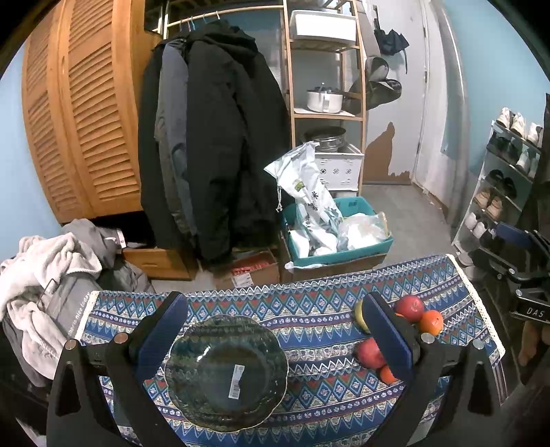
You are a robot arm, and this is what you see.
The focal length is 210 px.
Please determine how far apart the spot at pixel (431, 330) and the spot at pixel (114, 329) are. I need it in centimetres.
77.3 cm
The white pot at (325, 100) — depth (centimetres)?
67.7 cm
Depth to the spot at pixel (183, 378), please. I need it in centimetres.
31.9 cm
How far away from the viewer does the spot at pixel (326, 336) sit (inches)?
15.8 in
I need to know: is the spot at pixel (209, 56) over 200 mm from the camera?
Yes
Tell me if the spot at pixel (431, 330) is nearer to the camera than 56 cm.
Yes
